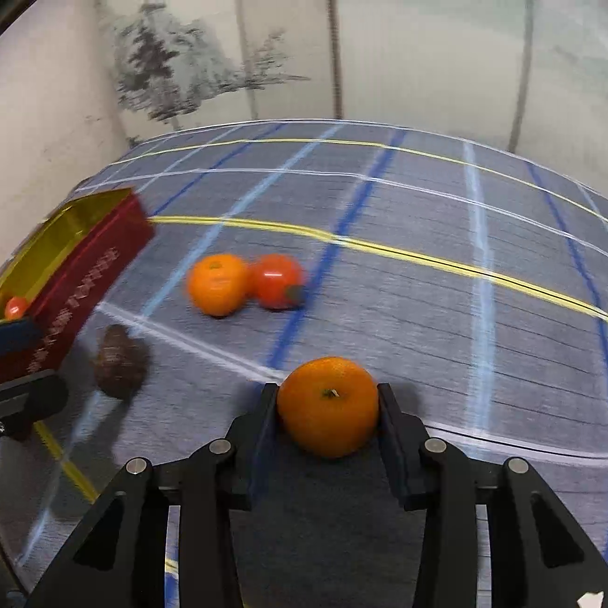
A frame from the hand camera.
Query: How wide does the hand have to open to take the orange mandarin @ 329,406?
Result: It's about 3.7 centimetres across.
